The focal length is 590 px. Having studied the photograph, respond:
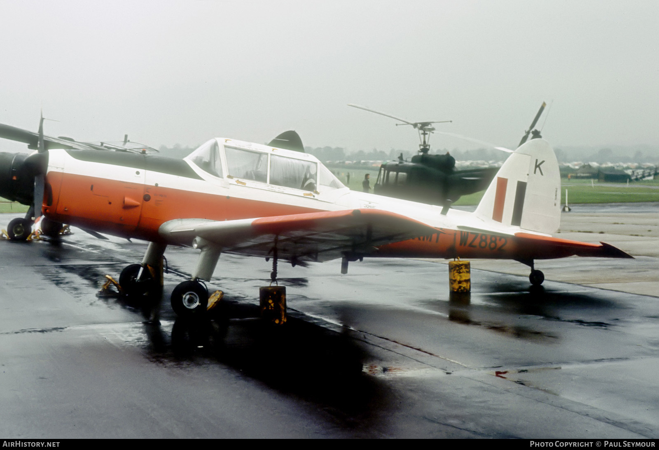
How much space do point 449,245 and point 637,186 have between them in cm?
6588

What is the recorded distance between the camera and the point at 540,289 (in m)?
10.5

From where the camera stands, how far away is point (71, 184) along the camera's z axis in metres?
7.96

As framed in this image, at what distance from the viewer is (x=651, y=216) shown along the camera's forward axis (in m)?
28.6

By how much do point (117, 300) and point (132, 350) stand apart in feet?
10.3

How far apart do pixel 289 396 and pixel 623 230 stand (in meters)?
19.8

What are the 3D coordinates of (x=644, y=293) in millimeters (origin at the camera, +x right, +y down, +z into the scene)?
(5230, 1139, 9836)

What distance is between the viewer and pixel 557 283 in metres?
11.2

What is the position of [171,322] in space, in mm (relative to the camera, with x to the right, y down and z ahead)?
(-1973, 1217, 7398)

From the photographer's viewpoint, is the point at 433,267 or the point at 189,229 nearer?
the point at 189,229

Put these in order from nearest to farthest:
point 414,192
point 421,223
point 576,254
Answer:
1. point 421,223
2. point 576,254
3. point 414,192

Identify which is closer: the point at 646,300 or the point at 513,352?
the point at 513,352

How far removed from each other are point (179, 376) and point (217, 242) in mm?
2850

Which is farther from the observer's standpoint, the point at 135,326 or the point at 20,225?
the point at 20,225

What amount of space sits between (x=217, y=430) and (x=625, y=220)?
26.1 metres

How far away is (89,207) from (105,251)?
832 centimetres

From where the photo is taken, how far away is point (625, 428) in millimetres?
4109

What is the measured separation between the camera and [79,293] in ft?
30.7

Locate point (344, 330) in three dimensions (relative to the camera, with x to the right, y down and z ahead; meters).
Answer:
(0.18, 1.28, 7.16)

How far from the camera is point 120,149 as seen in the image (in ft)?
64.0

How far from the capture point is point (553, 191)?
10961 millimetres

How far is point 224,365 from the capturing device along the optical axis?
5.52 meters

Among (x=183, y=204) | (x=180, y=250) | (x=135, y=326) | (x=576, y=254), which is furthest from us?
(x=180, y=250)
